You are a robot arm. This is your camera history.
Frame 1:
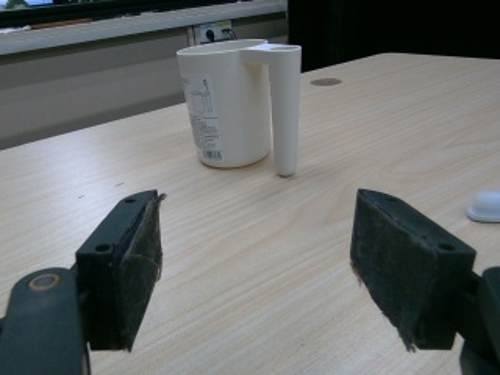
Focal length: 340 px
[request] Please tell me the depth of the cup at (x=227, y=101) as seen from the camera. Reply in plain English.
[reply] Depth: 26.3 centimetres.
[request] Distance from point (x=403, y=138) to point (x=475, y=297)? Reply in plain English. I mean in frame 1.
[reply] It's about 28.5 centimetres.
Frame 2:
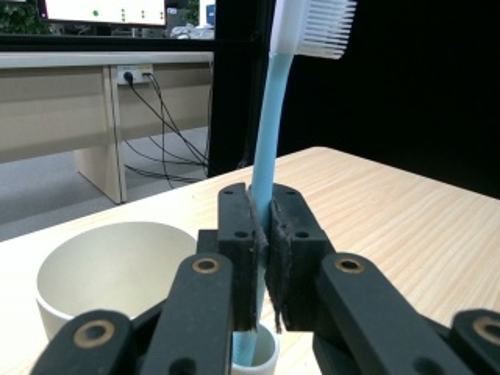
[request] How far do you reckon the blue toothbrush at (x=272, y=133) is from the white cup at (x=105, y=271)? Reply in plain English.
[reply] I get 13.9 centimetres.
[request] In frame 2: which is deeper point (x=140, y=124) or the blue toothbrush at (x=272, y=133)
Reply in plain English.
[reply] Point (x=140, y=124), I'd say.
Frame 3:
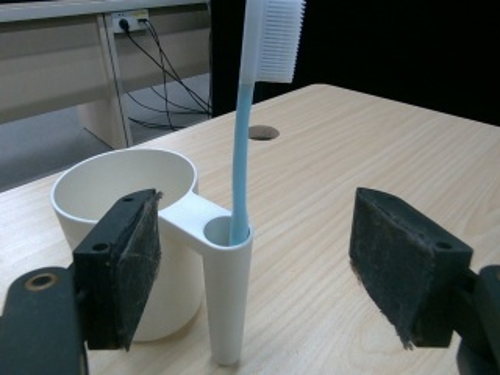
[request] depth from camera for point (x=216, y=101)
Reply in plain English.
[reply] That's 151.7 centimetres.
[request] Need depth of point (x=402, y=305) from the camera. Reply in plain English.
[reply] Close to 7.9 centimetres.
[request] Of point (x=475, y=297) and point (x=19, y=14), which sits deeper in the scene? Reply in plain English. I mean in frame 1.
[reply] Point (x=19, y=14) sits farther back.
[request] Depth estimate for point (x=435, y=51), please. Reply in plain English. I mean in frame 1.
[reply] About 116.6 centimetres from the camera.
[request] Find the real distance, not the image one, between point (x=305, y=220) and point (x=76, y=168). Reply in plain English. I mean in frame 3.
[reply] The distance is about 19.5 centimetres.
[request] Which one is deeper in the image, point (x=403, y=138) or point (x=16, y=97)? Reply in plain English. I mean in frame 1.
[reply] Probably point (x=16, y=97).
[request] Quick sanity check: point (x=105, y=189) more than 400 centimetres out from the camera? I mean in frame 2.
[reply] no
